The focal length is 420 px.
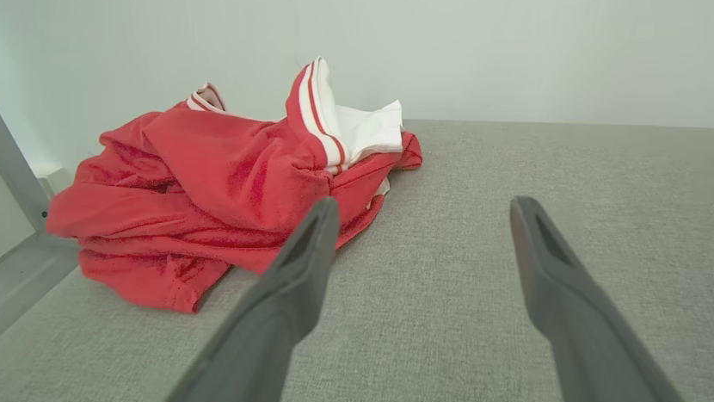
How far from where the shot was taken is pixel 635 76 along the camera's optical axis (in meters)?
0.541

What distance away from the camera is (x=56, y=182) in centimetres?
92.8

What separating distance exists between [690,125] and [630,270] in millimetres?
480

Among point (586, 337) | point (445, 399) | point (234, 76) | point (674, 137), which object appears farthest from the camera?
point (234, 76)

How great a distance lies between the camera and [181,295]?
270mm

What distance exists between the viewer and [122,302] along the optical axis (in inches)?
11.72

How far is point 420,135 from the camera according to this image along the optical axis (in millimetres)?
440

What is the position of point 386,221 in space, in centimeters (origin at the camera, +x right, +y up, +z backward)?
(2.3, -1.5, -31.1)

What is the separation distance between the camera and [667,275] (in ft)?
0.737

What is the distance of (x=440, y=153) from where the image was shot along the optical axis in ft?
1.294

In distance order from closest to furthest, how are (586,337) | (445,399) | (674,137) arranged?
(586,337) → (445,399) → (674,137)

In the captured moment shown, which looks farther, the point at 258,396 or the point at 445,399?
the point at 445,399

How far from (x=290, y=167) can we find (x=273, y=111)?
500mm

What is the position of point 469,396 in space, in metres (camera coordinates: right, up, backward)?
(0.055, -0.096, -0.196)

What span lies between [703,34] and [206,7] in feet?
2.385

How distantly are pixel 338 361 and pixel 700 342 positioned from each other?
190 millimetres

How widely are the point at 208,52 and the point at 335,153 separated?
51.1 cm

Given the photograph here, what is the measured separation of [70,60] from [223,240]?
720mm

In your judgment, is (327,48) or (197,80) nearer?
(327,48)

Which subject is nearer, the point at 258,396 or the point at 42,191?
the point at 258,396

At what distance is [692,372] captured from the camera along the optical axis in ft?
0.583

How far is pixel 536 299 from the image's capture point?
3.15 inches

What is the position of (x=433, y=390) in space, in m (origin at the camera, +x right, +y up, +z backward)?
(0.038, -0.094, -0.202)
